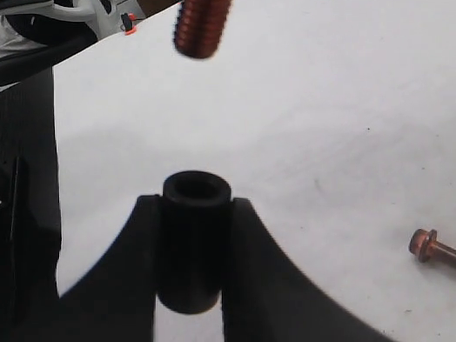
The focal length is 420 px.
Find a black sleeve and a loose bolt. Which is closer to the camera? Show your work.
Black sleeve: at (193, 251), depth ≈ 10.4 cm
Loose bolt: at (435, 249), depth ≈ 23.8 cm
Compare the depths: 10.4 < 23.8
Closer to the camera: black sleeve
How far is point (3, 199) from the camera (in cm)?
43.1
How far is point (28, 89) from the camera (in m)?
0.64
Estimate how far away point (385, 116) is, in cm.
33.5
